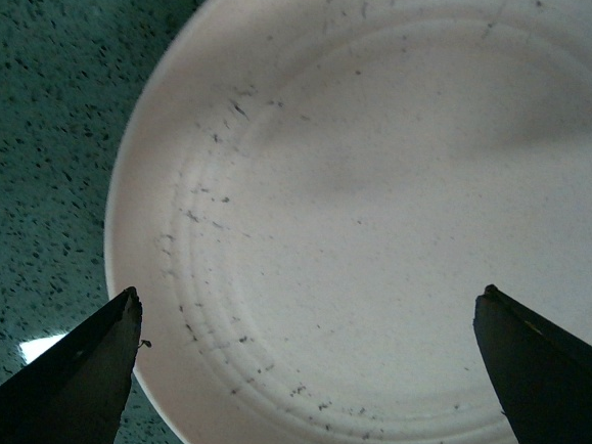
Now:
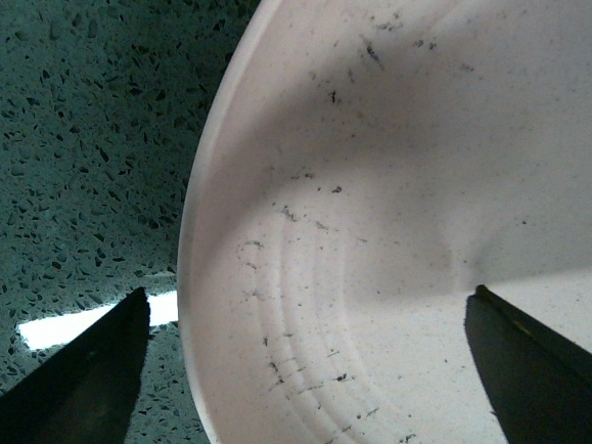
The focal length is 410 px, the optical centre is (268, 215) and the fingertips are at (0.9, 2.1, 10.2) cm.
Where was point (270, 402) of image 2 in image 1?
[186, 354]
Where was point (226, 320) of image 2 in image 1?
[147, 289]
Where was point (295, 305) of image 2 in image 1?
[203, 283]
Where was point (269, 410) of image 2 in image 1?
[185, 360]
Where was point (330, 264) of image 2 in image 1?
[226, 253]
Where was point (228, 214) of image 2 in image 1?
[145, 214]
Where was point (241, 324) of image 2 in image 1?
[160, 294]
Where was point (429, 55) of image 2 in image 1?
[279, 110]
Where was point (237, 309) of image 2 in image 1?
[156, 282]
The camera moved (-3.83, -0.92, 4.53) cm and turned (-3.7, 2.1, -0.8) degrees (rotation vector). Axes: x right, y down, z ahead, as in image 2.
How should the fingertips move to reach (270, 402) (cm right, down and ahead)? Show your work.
Match in image 1: (186, 354)
Lens distortion: small
Corrected for the turn = (186, 354) rotated by (3.7, -2.1, 0.8) degrees = (170, 325)
Parallax in x = 170 − 270 = -100 px
Pixels from centre = 170 − 268 = -98 px
Depth = (focal length × move right − pixels from centre × move ahead) / parallax = (410 × (-3.83) − (-98) × 4.53) / (-100) = (-1570.3 − (-443.94)) / (-100) = -1126.36 / (-100) = 11.3 cm
Right of the camera = (x − centre x) × depth / focal length = (270 − 268) × 11.3 / 410 = 0.1 cm
Down from the camera = (y − centre y) × depth / focal length = (402 − 215) × 11.3 / 410 = 5.2 cm
Offset = (right, down, depth) − fingertips = (0.1, 5.2, 11.3) − (0.9, 2.1, 10.2) = (-0.8, 3.1, 1.1) cm
Would the fingertips close on that exact spot? no
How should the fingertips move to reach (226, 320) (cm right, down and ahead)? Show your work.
Match in image 1: (147, 289)
Lens distortion: small
Corrected for the turn = (147, 289) rotated by (3.7, -2.1, 0.8) degrees = (131, 261)
Parallax in x = 131 − 226 = -95 px
Pixels from centre = 131 − 268 = -137 px
Depth = (focal length × move right − pixels from centre × move ahead) / parallax = (410 × (-3.83) − (-137) × 4.53) / (-95) = (-1570.3 − (-620.61)) / (-95) = -949.69 / (-95) = 10.0 cm
Right of the camera = (x − centre x) × depth / focal length = (226 − 268) × 10.0 / 410 = -1.0 cm
Down from the camera = (y − centre y) × depth / focal length = (320 − 215) × 10.0 / 410 = 2.6 cm
Offset = (right, down, depth) − fingertips = (-1.0, 2.6, 10.0) − (0.9, 2.1, 10.2) = (-1.9, 0.5, -0.2) cm
Would the fingertips close on that exact spot? yes
